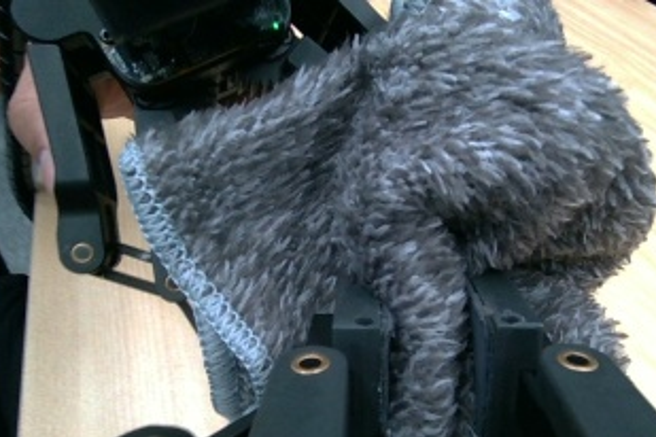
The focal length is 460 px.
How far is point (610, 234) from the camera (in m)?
0.09
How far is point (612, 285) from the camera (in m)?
0.24
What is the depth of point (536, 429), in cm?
6.9
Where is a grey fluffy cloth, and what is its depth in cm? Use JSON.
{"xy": [408, 160], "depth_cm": 8.2}
